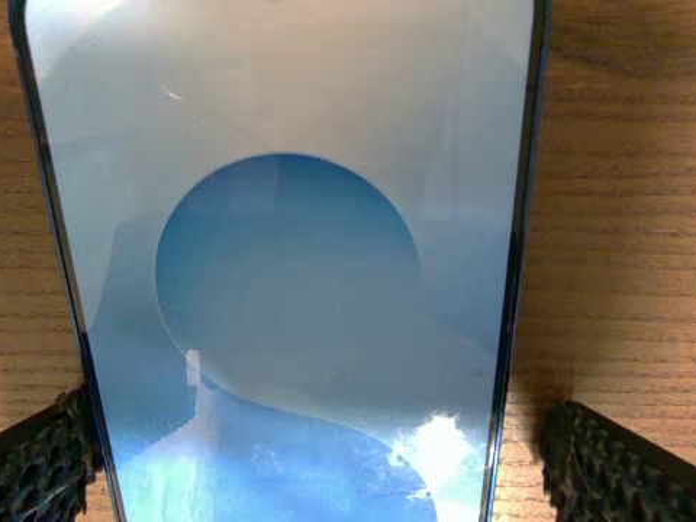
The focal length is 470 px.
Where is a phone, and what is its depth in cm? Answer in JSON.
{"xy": [286, 139], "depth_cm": 7.3}
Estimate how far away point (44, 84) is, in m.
0.07
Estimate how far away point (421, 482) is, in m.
0.10
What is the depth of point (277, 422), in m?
0.09
